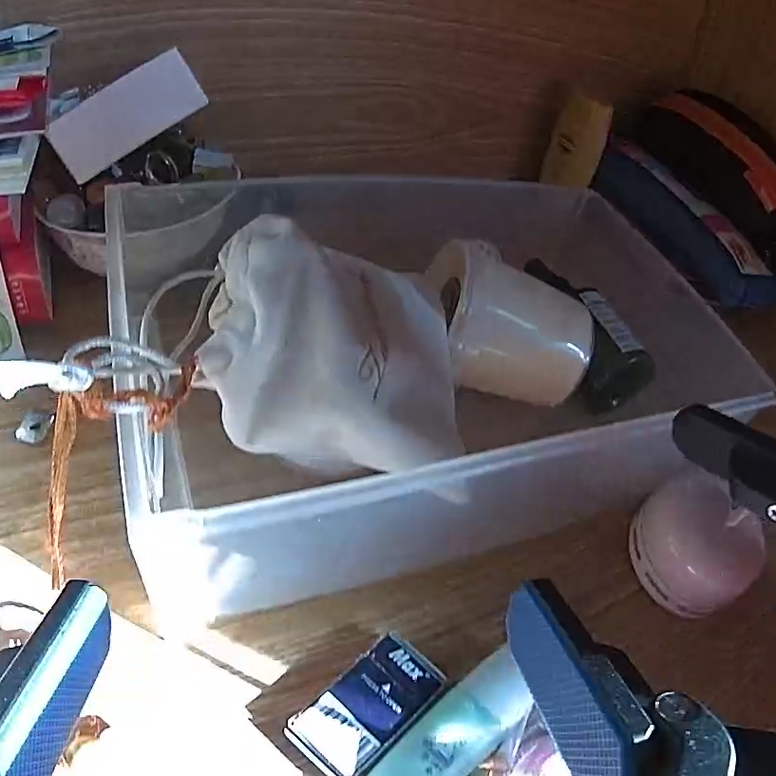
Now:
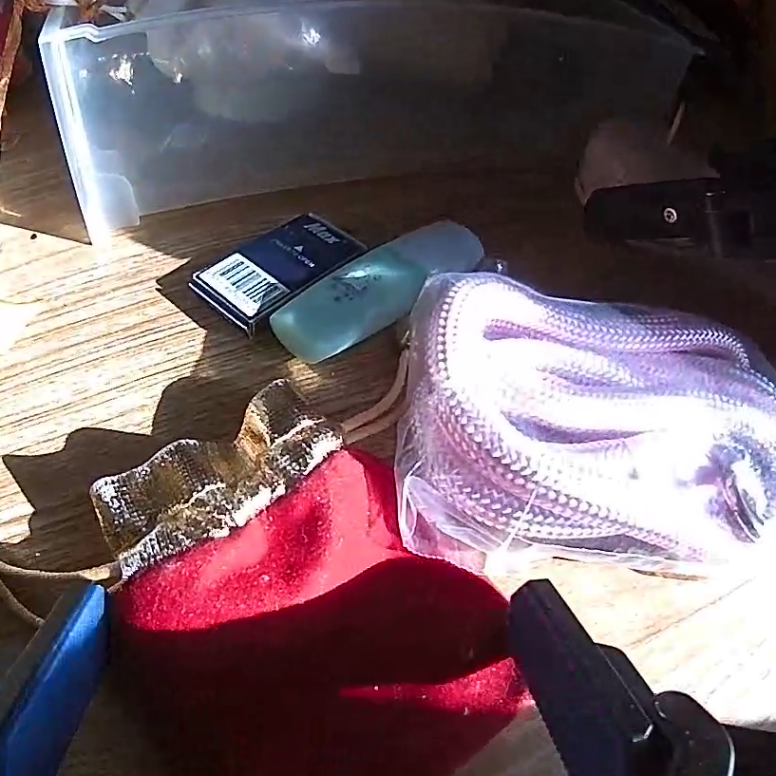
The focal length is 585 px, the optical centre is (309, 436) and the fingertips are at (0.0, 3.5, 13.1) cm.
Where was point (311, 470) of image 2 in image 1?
out of view
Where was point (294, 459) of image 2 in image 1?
out of view
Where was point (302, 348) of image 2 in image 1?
out of view
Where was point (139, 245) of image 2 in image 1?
[218, 650]
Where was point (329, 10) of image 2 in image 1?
[457, 486]
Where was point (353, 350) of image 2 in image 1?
out of view
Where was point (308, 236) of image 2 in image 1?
[393, 670]
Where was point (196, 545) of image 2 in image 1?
out of view
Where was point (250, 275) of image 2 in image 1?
[343, 726]
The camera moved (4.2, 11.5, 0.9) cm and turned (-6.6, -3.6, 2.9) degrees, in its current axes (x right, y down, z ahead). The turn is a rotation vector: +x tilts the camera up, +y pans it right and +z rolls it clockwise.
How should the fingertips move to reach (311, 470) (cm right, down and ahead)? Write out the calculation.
Same point in image 1: out of view, so can't triangulate
Depth ≈ 11.8 cm
Right of the camera = (x - centre x) × depth / focal length = (311 - 309) × 11.8 / 585 = 0.0 cm
Down from the camera = (y - centre y) × depth / focal length = (470 - 436) × 11.8 / 585 = 0.7 cm
Offset = (right, down, depth) - fingertips = (0.0, 0.7, 11.8) - (0.0, 3.5, 13.1) = (0.0, -2.8, -1.3) cm
Between the fingers? no
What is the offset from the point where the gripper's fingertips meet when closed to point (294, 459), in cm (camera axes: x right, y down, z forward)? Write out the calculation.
Same point in image 1: out of view, so can't triangulate
Depth ≈ 11.9 cm
Right of the camera = (x - centre x) × depth / focal length = (294 - 309) × 11.9 / 585 = -0.3 cm
Down from the camera = (y - centre y) × depth / focal length = (459 - 436) × 11.9 / 585 = 0.5 cm
Offset = (right, down, depth) - fingertips = (-0.3, 0.5, 11.9) - (0.0, 3.5, 13.1) = (-0.3, -3.0, -1.2) cm
Between the fingers? no
